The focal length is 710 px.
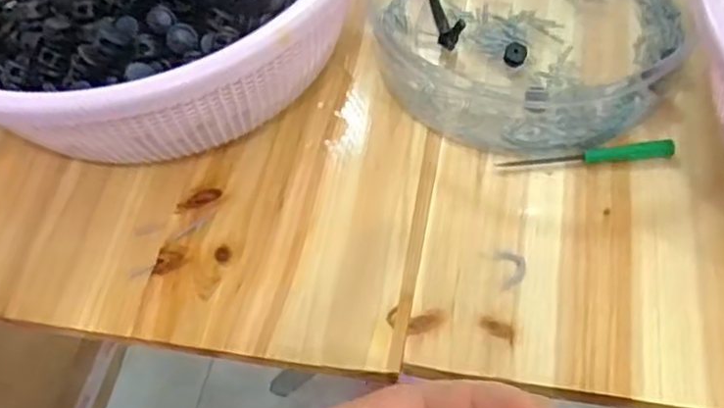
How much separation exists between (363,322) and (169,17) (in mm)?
201

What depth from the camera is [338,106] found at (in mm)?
436

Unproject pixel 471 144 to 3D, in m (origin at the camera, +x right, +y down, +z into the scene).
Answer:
(0.064, -0.034, 0.411)

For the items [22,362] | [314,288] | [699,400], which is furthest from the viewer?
[22,362]

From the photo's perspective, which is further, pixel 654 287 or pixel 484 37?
pixel 484 37

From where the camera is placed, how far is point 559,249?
0.37m

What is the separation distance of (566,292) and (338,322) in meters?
0.12

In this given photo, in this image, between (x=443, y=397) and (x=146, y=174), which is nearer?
(x=443, y=397)

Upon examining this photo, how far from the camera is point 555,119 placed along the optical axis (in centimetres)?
39.7

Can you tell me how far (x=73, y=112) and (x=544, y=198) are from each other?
0.782 feet

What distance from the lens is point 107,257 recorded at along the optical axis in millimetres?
398

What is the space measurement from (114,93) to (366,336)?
6.44 inches

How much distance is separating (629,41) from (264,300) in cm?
27.2

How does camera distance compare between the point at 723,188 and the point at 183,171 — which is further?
the point at 183,171

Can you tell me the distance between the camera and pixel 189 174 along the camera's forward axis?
1.383ft

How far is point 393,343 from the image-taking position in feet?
1.16

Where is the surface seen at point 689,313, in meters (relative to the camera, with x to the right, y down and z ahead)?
(0.160, 0.053, 0.341)

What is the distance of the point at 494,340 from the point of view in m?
0.35

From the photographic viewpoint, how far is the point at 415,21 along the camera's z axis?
1.529 ft

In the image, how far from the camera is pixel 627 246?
36.3 centimetres

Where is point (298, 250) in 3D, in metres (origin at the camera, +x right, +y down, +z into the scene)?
(-0.034, 0.025, 0.386)

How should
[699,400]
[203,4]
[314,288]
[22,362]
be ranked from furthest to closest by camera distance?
[22,362]
[203,4]
[314,288]
[699,400]

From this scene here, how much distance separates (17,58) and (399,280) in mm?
265
